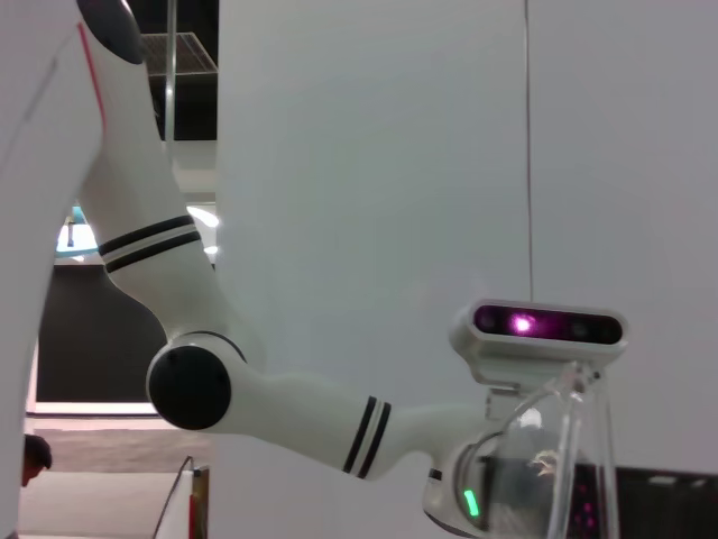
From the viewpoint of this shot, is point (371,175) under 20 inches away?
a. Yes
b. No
b
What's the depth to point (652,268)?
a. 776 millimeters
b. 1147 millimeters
a
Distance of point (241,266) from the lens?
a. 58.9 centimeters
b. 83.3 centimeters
b
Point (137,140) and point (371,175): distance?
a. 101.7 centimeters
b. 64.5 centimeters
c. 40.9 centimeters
c
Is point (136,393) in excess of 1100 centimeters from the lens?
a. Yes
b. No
b
